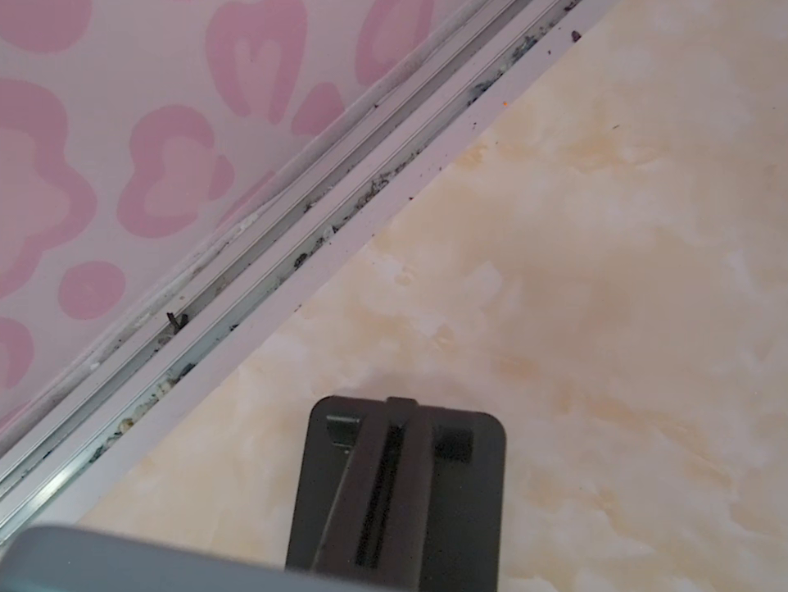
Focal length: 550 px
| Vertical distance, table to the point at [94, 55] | 0.066 m |
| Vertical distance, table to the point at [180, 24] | 0.054 m |
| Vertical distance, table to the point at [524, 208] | 0.000 m |
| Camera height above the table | 0.201 m |
